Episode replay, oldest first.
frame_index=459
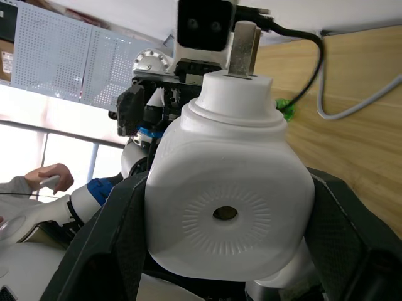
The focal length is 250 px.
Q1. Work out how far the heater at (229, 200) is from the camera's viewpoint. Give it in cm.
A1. 7.9

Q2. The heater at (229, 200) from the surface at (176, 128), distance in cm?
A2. 3.2

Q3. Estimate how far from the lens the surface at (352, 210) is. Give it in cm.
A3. 6.6

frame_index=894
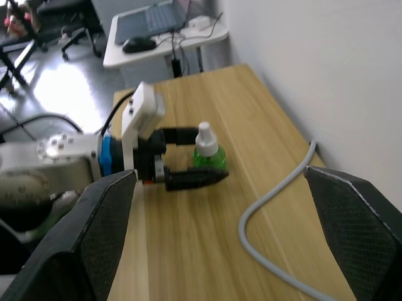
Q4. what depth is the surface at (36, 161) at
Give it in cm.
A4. 24.6

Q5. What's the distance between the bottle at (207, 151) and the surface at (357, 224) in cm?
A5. 23.5

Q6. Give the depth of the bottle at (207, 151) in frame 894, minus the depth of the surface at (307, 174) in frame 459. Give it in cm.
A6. 22.3

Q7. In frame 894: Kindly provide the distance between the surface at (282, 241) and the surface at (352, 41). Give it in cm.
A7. 21.3

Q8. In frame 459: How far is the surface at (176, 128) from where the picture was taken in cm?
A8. 9.0

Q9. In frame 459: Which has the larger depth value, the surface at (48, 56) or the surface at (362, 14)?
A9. surface at (48, 56)

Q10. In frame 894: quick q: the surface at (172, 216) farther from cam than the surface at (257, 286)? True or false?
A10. true

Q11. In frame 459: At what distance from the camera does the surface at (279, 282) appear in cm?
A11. 39.1

